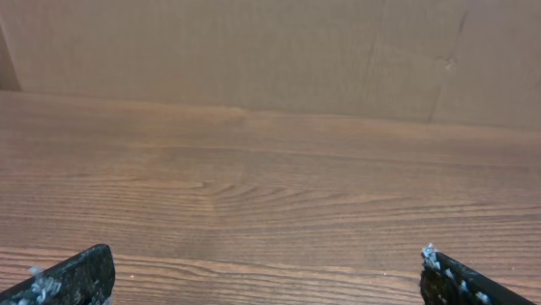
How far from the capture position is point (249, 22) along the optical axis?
55.7 cm

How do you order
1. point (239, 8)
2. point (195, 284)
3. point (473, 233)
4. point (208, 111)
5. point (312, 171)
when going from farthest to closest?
1. point (208, 111)
2. point (239, 8)
3. point (312, 171)
4. point (473, 233)
5. point (195, 284)

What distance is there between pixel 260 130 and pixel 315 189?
7.15 inches

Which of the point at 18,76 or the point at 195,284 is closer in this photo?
the point at 195,284

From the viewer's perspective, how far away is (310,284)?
0.287m

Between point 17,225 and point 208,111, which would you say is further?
point 208,111

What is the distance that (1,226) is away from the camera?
1.068 ft

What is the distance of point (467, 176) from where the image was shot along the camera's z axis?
1.509 feet

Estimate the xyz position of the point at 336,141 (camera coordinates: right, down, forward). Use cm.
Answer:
(11.1, -1.8, 52.9)

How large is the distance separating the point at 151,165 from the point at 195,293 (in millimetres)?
222

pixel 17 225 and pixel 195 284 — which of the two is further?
pixel 17 225

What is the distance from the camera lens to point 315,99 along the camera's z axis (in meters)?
0.622

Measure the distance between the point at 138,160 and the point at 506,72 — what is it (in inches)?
26.20

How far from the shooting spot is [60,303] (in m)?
0.071

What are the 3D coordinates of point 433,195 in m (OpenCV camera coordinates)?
(0.217, 0.057, 0.417)

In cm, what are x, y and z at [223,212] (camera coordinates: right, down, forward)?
(-5.5, 6.9, 36.4)

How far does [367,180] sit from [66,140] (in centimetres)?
45.3

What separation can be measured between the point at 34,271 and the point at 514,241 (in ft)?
1.618

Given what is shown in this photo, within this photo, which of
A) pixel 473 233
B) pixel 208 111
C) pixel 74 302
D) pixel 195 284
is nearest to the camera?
pixel 74 302

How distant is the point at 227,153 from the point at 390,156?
0.839 ft

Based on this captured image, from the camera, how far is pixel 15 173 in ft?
1.322

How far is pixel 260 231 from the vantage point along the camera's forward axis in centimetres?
34.0

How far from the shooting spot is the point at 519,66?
57.5cm
